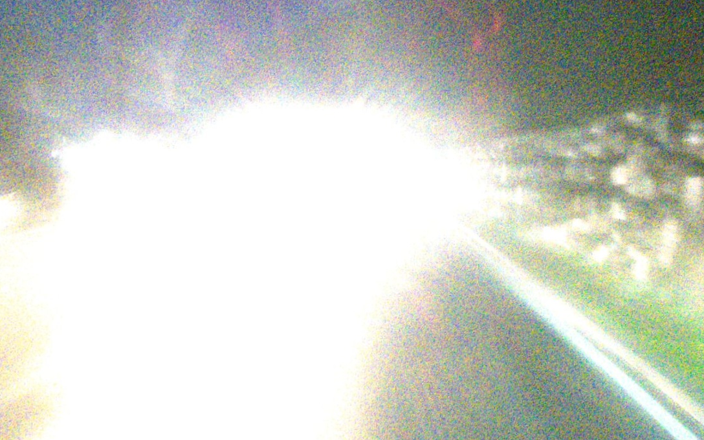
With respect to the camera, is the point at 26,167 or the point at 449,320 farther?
the point at 26,167

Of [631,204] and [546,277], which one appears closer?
[631,204]

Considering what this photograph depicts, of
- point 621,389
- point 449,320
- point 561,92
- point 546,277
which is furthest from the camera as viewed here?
point 561,92

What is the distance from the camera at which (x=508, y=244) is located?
20103 millimetres

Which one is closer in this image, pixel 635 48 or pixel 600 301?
pixel 600 301

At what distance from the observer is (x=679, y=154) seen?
38.1 feet

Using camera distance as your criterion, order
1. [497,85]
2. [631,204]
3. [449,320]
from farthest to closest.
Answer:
[497,85]
[631,204]
[449,320]

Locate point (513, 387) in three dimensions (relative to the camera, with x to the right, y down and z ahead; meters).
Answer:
(1.17, 1.15, 7.54)

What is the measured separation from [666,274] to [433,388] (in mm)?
4975

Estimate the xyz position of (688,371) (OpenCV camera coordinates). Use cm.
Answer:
(244, 105, 749)

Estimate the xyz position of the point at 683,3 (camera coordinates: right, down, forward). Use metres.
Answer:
(8.01, -4.98, 24.56)

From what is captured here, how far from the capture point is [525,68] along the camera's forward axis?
164 feet

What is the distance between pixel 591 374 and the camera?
26.2 feet

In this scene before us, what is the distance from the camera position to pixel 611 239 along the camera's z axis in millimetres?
14455

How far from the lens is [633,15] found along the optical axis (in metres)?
31.0

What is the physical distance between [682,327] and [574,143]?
10.4 meters

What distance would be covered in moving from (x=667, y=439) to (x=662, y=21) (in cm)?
2465

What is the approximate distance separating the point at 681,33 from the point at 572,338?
59.7 feet

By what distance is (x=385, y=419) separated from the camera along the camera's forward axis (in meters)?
6.57

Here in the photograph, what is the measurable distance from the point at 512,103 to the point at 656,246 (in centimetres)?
3893

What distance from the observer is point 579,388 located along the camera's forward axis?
7.58 meters

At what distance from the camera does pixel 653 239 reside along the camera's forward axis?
12.1m

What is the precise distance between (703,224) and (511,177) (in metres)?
17.9
